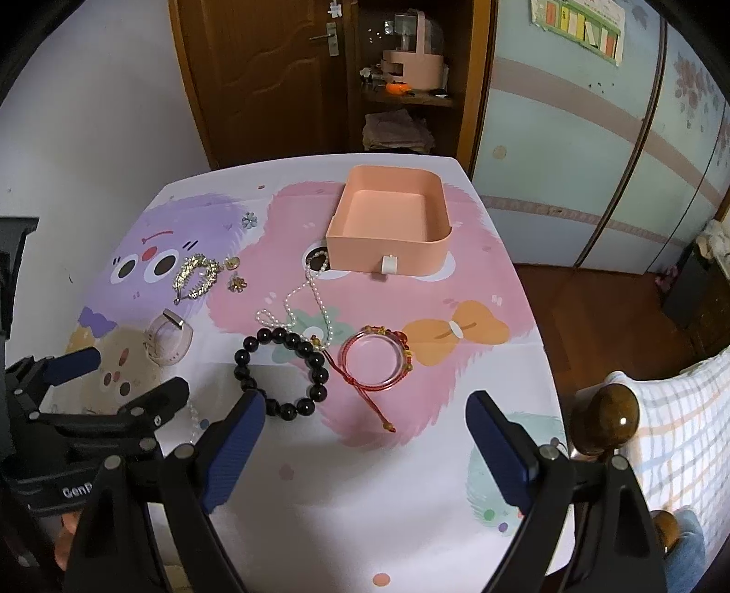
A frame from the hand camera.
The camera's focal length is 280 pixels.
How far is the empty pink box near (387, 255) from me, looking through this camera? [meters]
The z-distance from the camera to the empty pink box near (387, 255) is 0.288 meters.

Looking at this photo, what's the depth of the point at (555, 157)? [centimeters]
The estimated depth of the point at (555, 157) from the camera is 76.3 centimeters.

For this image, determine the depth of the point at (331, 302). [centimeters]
The distance between the lens and the point at (331, 302) is 28.9 centimeters.

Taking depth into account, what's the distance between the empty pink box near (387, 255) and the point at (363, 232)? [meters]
Measured in 3D, the distance from the empty pink box near (387, 255) to the point at (363, 232) is 0.079 meters.

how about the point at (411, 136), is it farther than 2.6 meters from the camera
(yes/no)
No.

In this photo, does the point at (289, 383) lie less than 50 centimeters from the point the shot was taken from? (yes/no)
Yes.

